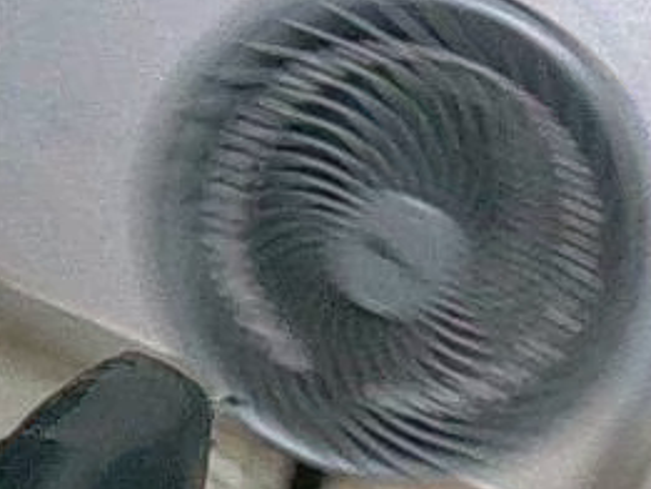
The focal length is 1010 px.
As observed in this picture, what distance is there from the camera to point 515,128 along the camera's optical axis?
1.581 feet

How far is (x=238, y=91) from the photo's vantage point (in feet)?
1.599

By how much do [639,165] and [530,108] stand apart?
0.192 ft

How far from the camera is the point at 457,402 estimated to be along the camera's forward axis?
19.99 inches

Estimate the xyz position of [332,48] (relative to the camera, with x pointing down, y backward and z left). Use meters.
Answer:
(-0.088, -0.480, -0.005)

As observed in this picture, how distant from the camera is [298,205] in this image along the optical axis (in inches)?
19.64

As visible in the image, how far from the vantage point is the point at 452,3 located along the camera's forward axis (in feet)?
1.556

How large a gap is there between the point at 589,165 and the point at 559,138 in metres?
0.019

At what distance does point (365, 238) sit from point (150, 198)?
0.104m

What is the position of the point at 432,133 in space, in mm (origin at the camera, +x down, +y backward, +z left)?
(-51, -486, -51)

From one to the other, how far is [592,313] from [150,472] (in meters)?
0.434

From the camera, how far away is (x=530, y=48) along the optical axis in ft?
1.561

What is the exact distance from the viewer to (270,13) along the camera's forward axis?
478 millimetres

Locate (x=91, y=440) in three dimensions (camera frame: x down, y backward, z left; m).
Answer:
(0.015, -0.078, 0.018)

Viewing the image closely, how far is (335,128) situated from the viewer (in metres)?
0.488

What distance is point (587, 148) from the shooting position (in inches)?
18.84

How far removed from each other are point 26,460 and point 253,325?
0.444 m
